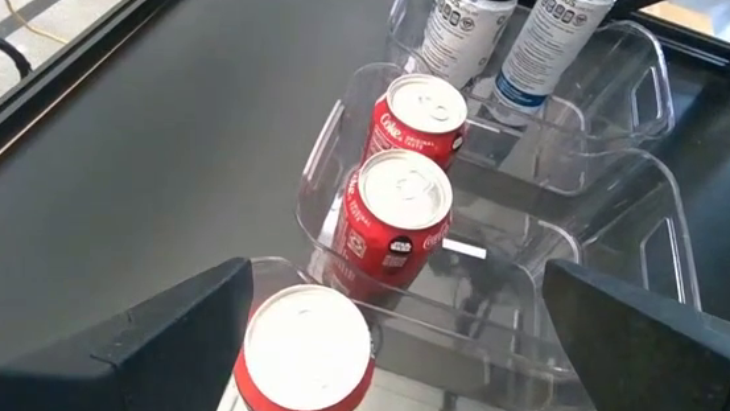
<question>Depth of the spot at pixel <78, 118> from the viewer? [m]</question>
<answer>0.385</answer>
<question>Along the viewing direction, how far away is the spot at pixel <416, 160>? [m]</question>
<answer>0.252</answer>
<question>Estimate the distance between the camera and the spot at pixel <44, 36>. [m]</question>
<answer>1.513</answer>
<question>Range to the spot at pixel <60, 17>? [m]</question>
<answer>1.584</answer>
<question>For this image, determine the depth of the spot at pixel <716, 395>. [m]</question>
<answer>0.063</answer>
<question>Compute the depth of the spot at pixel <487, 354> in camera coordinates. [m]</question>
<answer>0.328</answer>
